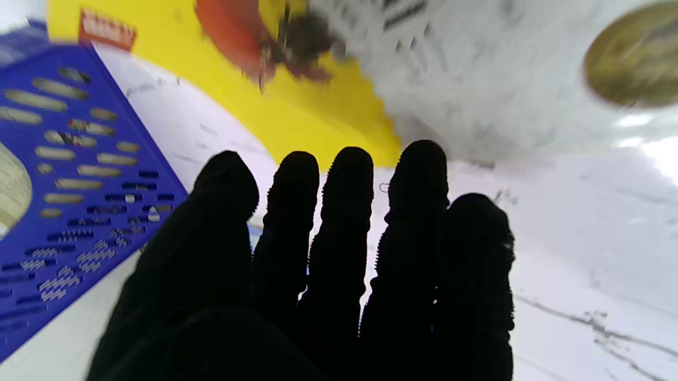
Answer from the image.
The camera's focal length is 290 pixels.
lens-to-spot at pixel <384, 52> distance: 11.3 centimeters
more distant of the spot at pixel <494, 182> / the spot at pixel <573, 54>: the spot at pixel <494, 182>
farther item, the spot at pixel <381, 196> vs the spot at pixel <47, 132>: the spot at pixel <47, 132>
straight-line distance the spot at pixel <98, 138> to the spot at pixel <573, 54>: 41.8 centimeters
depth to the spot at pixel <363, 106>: 13.7 centimeters
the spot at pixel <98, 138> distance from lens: 33.0 centimeters
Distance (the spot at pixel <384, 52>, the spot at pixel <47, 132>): 35.9 centimeters
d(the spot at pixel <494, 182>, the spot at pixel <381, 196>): 6.5 centimeters
